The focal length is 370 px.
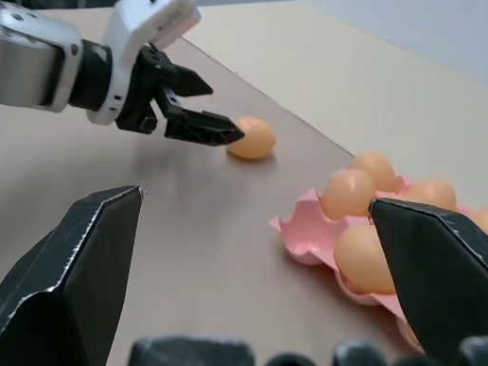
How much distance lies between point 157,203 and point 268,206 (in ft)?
0.309

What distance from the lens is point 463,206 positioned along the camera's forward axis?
35.1cm

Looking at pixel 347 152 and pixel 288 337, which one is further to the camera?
pixel 347 152

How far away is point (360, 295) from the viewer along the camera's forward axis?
0.798ft

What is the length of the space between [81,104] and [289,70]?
361 millimetres

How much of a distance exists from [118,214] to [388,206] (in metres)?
0.066

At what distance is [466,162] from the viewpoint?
0.418 m

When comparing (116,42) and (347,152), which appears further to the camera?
(347,152)

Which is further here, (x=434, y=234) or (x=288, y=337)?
(x=288, y=337)

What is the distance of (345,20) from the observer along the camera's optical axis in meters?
0.801

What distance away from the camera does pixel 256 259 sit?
27.3cm

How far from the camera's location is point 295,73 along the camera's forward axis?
555mm

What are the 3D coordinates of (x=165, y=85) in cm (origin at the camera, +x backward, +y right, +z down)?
(-29.2, -6.2, -7.8)

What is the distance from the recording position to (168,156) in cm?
35.7

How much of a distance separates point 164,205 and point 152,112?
0.252 feet

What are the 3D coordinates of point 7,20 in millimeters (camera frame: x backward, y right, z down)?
(-223, -147, -101)

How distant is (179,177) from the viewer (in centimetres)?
33.4
